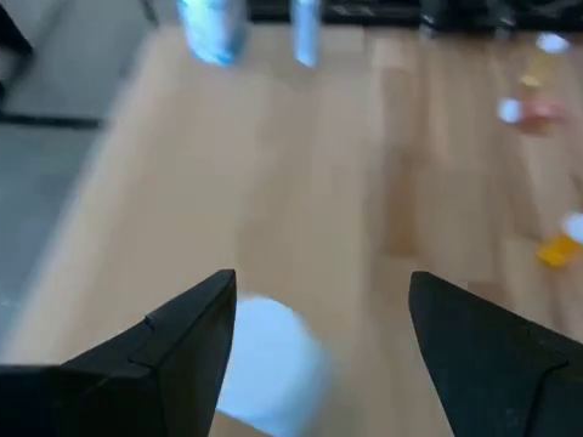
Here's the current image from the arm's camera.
[request] If the white bottle seen at (x=213, y=18) is dragged toward the white-capped bottle seen at (x=310, y=54), which side of the white bottle seen at (x=213, y=18) trails, left or right?
[reply] left
[request] Which side edge of the image is the white bottle seen at (x=213, y=18) not nearer to than the white-capped bottle seen at (x=310, y=54), right or left?
[reply] right
